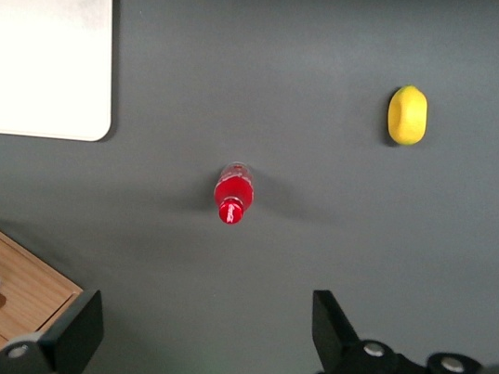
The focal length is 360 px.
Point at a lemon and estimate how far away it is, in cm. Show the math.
Pixel: (407, 116)
Edge pixels: (407, 85), (407, 145)
Apparent size = 145 − 85 = 60 px
Physical size ≈ 8.7 cm
Distance = focal length × physical size ÷ apparent size = 360 × 8.7 ÷ 60 = 52.2 cm
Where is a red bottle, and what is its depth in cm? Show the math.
Pixel: (232, 195)
Edge pixels: (214, 193), (253, 193)
Apparent size = 253 − 214 = 39 px
Physical size ≈ 5.0 cm
Distance = focal length × physical size ÷ apparent size = 360 × 5.0 ÷ 39 = 46.2 cm
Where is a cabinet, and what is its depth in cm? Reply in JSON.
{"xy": [27, 290], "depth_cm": 56.4}
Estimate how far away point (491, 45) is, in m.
0.523
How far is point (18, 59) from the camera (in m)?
0.572
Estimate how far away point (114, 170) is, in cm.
60.0
